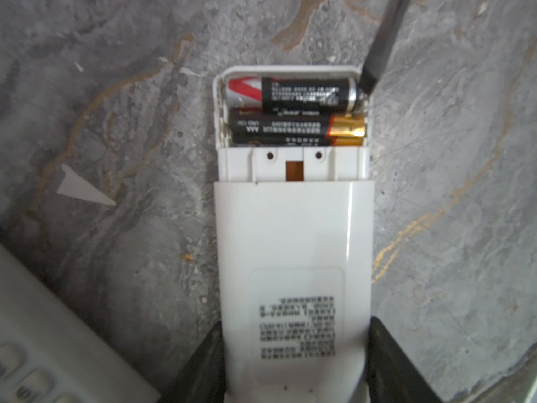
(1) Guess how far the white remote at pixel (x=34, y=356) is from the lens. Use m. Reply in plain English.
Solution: Seen from the camera, the white remote at pixel (x=34, y=356) lies at a depth of 0.068 meters.
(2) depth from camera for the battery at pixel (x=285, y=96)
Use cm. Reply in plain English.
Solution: The z-distance from the camera to the battery at pixel (x=285, y=96) is 7.7 centimeters.
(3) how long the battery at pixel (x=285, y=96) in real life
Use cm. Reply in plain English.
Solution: Physically, the battery at pixel (x=285, y=96) is about 4.5 centimeters in length.
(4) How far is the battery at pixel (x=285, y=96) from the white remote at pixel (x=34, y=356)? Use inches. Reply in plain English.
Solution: Going straight from the battery at pixel (x=285, y=96) to the white remote at pixel (x=34, y=356) covers 4.0 inches.
